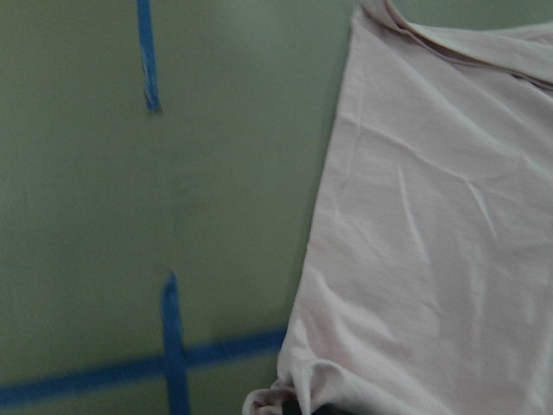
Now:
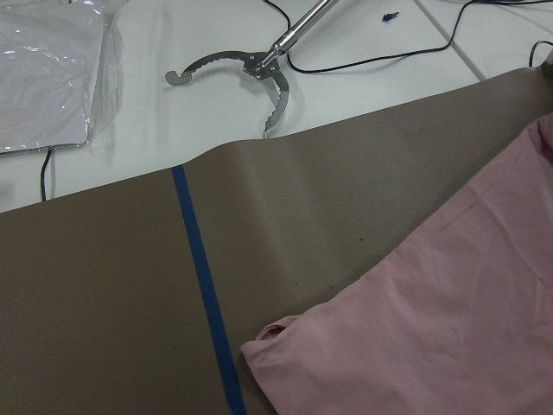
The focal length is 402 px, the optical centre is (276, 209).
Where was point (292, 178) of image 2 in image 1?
out of view
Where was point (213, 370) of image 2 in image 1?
out of view
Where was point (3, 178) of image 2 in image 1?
out of view
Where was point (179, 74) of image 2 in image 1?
out of view
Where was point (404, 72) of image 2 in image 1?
out of view
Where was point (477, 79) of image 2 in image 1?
out of view
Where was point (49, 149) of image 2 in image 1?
out of view
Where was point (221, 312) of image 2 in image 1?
out of view
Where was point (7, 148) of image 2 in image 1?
out of view
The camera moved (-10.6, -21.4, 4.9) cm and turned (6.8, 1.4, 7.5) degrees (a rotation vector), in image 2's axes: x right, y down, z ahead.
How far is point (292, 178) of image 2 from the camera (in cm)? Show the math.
Match in image 1: out of view, so can't triangulate
Depth ≈ 33.7 cm
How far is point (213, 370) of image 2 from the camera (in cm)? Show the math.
Match in image 1: out of view, so can't triangulate
Depth ≈ 26.3 cm
